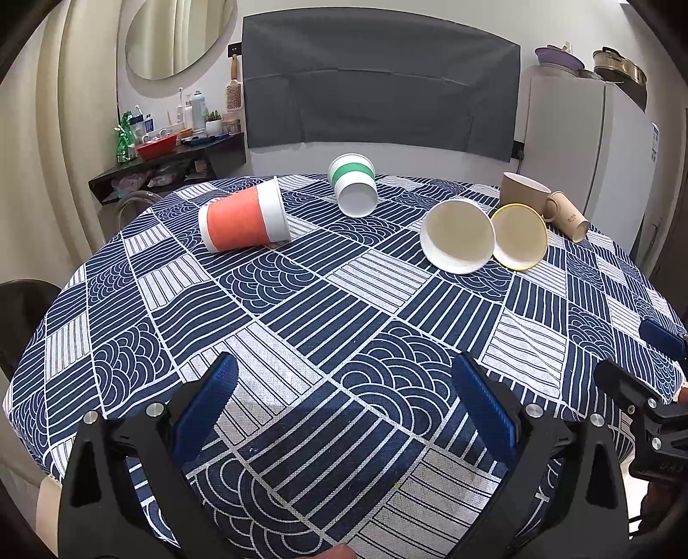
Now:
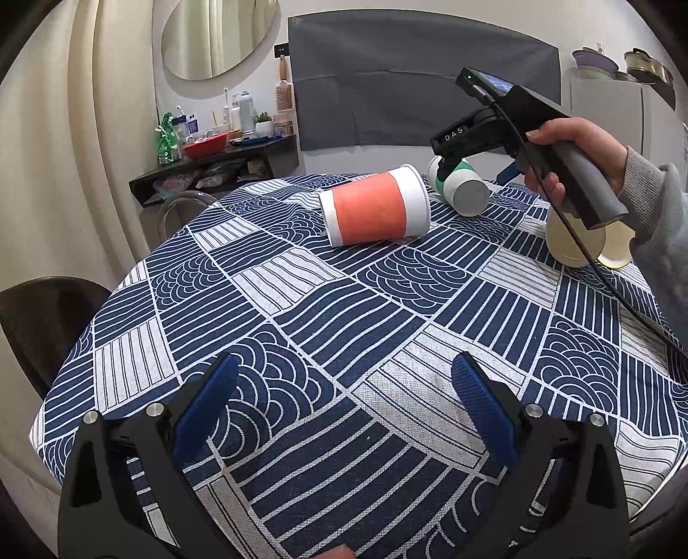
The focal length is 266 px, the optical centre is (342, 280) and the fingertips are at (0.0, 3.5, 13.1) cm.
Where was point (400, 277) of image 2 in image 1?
[252, 280]
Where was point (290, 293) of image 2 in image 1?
[169, 293]
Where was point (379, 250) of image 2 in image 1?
[248, 255]
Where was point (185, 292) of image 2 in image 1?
[106, 291]
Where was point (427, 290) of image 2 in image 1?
[268, 292]
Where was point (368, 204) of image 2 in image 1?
[232, 217]
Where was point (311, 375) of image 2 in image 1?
[161, 354]
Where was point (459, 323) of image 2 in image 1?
[279, 322]
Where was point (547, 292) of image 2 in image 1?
[399, 296]
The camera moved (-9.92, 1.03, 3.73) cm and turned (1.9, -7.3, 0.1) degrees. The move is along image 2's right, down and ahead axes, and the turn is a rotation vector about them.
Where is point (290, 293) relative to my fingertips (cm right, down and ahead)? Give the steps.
Match in image 1: (169, 293)
Lens distortion: too large to triangulate
Estimated depth ≈ 19.7 cm
Right of the camera = (x − centre x) × depth ÷ focal length = (290 − 342) × 19.7 ÷ 266 = -3.9 cm
Down from the camera = (y − centre y) × depth ÷ focal length = (293 − 280) × 19.7 ÷ 266 = 1.0 cm
Offset = (right, down, depth) − fingertips = (-3.9, 1.0, 19.7) − (0.0, 3.5, 13.1) = (-3.9, -2.5, 6.6) cm
Between the fingers? no
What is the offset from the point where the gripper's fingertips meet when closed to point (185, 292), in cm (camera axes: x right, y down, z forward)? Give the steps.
Match in image 1: (106, 291)
Lens distortion: too large to triangulate
Estimated depth ≈ 20.7 cm
Right of the camera ≈ -14.1 cm
Down from the camera ≈ 1.0 cm
Offset = (right, down, depth) − fingertips = (-14.1, 1.0, 20.7) − (0.0, 3.5, 13.1) = (-14.1, -2.5, 7.6) cm
Between the fingers? no
